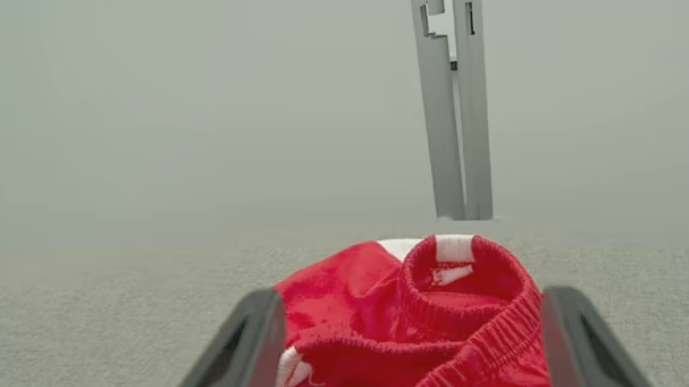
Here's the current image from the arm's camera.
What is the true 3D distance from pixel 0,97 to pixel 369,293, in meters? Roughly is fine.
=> 0.90m.
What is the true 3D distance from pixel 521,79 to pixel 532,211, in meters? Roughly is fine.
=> 0.16m.
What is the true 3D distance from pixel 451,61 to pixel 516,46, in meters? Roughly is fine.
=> 0.08m.
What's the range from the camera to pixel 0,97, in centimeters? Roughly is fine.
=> 101cm.
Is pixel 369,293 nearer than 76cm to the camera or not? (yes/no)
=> Yes.
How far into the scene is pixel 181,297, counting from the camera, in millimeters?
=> 451mm.
